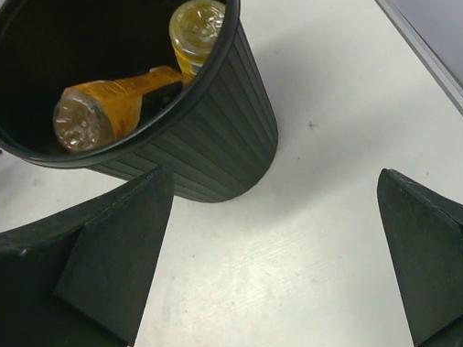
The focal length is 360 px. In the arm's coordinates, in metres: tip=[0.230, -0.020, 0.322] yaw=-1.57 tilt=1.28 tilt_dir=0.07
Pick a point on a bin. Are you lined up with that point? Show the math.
Bin: pixel (87, 17)
Spot straight below the gripper: (336, 245)
Offset right in the image ≈ -0.237 m
Offset up in the image ≈ 0.220 m
Image right, in the arm's axes = (cos(yaw), sin(yaw)) = (cos(-1.57), sin(-1.57)) = (0.001, -1.000)
Image up, in the arm's axes = (-sin(yaw), cos(yaw)) = (1.000, 0.001)
Move = offset right × image right + offset up × image up = -0.237 × (0.001, -1.000) + 0.220 × (1.000, 0.001) = (0.220, 0.237) m
Goal = tip + move = (0.230, -0.020) + (0.220, 0.237) = (0.450, 0.217) m
Distance to move = √(0.220² + 0.237²) = 0.323 m
Lined up (within 0.02 m)? 0.323 ≥ 0.02, so no
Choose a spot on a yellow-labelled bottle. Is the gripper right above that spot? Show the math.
Yellow-labelled bottle: pixel (197, 20)
Spot straight below the gripper: (336, 245)
Offset right in the image ≈ -0.107 m
Offset up in the image ≈ 0.193 m
Image right, in the arm's axes = (cos(yaw), sin(yaw)) = (cos(-1.57), sin(-1.57)) = (0.001, -1.000)
Image up, in the arm's axes = (-sin(yaw), cos(yaw)) = (1.000, 0.001)
Move = offset right × image right + offset up × image up = -0.107 × (0.001, -1.000) + 0.193 × (1.000, 0.001) = (0.193, 0.107) m
Goal = tip + move = (0.230, -0.020) + (0.193, 0.107) = (0.423, 0.087) m
Distance to move = √(0.193² + 0.107²) = 0.221 m
Lined up (within 0.02 m)? 0.221 ≥ 0.02, so no
